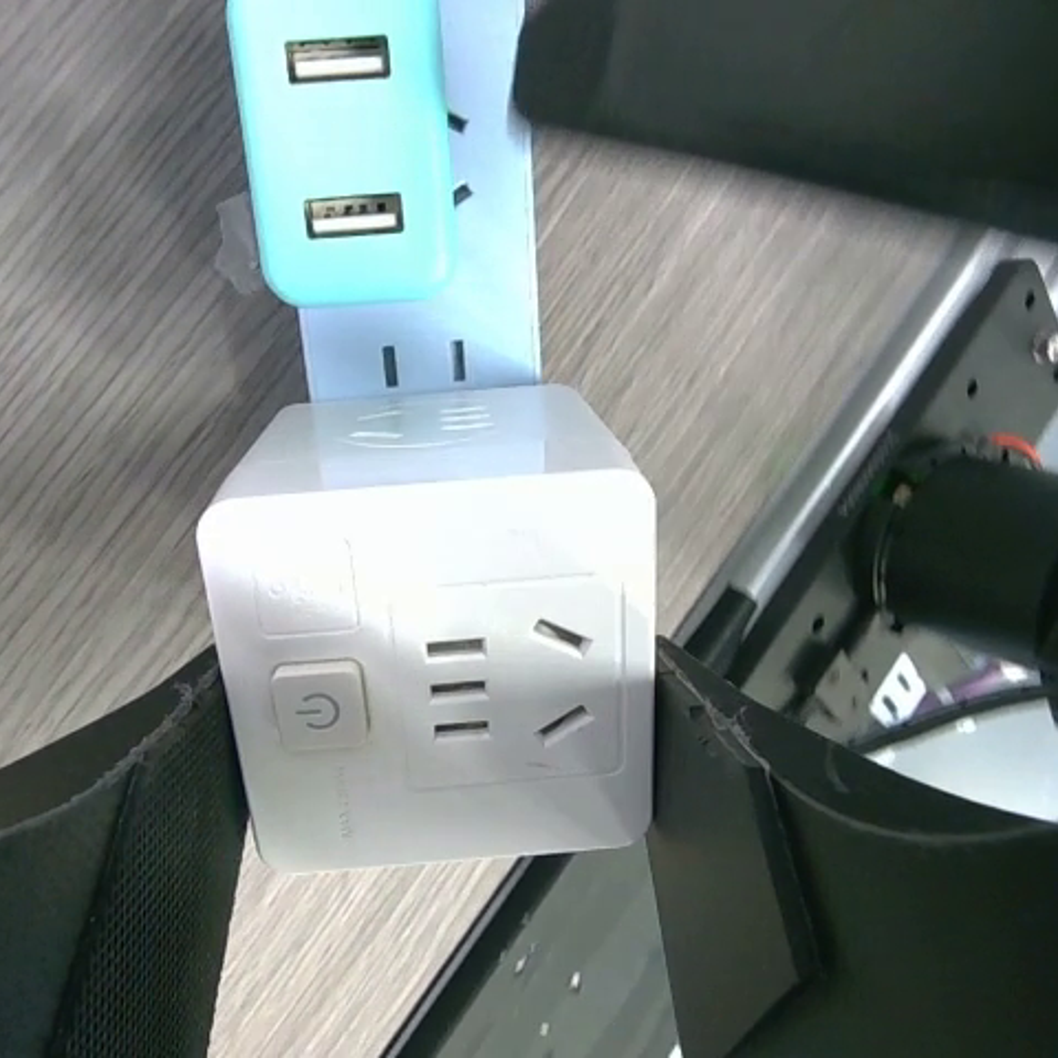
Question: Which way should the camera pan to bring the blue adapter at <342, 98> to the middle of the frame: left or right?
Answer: Left

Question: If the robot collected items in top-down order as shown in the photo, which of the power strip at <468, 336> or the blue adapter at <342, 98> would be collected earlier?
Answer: The blue adapter

